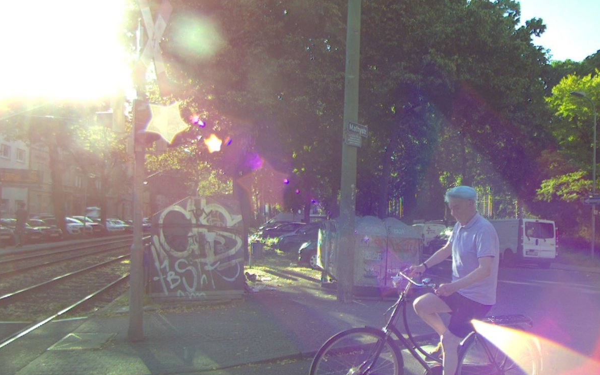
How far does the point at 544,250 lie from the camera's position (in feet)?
63.0

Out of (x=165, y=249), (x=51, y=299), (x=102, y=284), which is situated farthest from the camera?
(x=102, y=284)

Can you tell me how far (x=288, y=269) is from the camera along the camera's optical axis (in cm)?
1402

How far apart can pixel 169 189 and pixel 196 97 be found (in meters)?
64.0

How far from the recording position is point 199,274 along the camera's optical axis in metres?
8.99

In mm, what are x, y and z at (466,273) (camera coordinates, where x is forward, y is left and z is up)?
(3757, -1299, -638)

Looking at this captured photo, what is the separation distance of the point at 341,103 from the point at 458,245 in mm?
5766

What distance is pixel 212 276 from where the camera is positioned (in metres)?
9.04

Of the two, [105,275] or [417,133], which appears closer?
[105,275]

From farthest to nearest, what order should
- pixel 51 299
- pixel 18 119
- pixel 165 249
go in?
1. pixel 18 119
2. pixel 51 299
3. pixel 165 249

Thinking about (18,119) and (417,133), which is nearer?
(417,133)

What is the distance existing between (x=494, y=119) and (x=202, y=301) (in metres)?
12.3

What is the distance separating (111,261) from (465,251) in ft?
55.3

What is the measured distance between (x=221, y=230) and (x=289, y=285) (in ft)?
9.15

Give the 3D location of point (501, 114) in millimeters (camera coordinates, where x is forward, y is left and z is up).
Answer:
(16401, -6781, 2359)

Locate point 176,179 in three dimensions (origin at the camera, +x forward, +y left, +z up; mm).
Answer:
(71430, 17051, 1011)

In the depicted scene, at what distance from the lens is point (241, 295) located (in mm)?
9310

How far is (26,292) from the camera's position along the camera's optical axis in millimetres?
10963

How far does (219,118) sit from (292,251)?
6695mm

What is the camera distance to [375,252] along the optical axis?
31.5 ft

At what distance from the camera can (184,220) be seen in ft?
29.5

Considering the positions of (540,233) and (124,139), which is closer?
(124,139)

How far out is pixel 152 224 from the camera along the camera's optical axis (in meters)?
8.92
